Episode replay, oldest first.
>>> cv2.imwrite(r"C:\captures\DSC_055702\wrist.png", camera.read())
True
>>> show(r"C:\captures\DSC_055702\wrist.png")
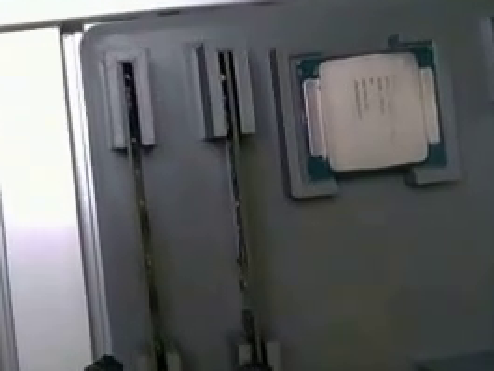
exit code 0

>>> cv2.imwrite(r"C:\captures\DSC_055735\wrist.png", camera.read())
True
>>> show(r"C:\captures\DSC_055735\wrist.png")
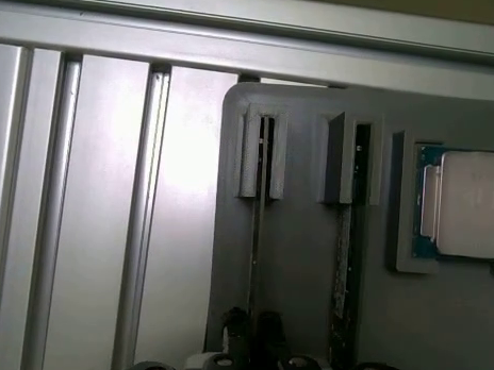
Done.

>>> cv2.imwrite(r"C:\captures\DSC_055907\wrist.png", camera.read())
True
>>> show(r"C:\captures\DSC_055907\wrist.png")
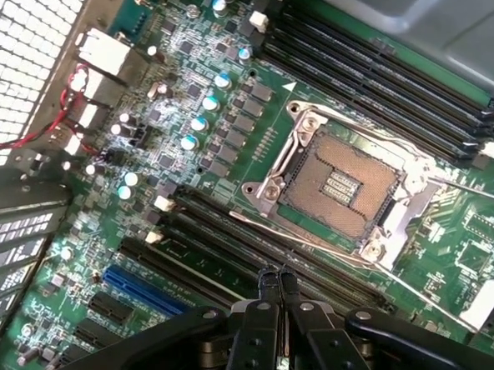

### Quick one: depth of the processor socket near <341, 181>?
Around 7.7 inches

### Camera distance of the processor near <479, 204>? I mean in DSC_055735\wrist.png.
Around 7.1 inches

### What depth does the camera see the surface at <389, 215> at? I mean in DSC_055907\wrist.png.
Around 7.6 inches

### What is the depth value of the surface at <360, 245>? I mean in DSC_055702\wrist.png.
Around 11.6 inches

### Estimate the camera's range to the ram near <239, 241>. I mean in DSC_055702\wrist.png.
Around 11.2 inches

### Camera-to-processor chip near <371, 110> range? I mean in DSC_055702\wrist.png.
Around 11.2 inches

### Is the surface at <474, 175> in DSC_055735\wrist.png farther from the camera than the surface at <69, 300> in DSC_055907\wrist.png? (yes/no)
No

